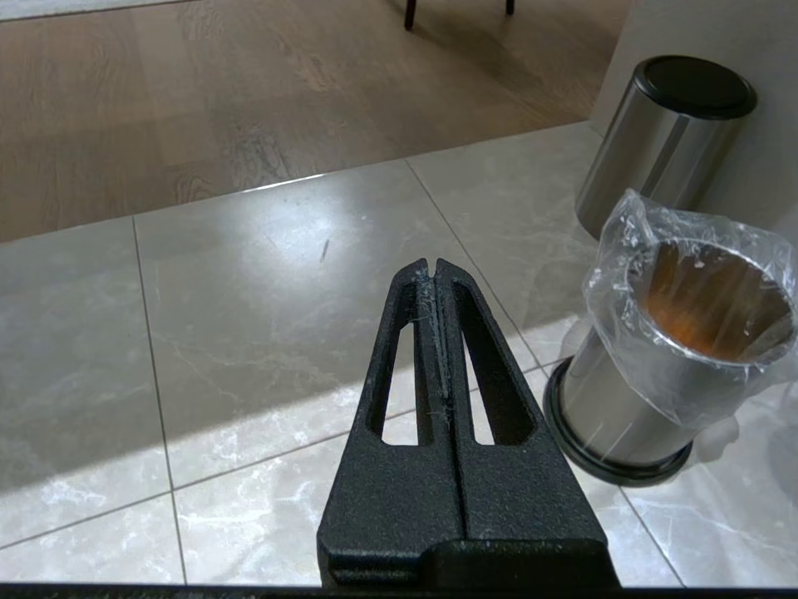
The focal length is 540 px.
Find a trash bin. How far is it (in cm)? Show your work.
Position in the image: (689, 98)
Opposite edges: (612, 122), (706, 181)
Apparent size = √((706 - 612)² + (181 - 122)²) = 111 px
Real size ≈ 19.8 cm
Distance from the camera = focal length × real size / apparent size = 540 × 19.8 / 111 = 96.3 cm
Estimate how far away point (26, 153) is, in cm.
126.6
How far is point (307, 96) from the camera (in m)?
1.471
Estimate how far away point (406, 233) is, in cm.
112.8
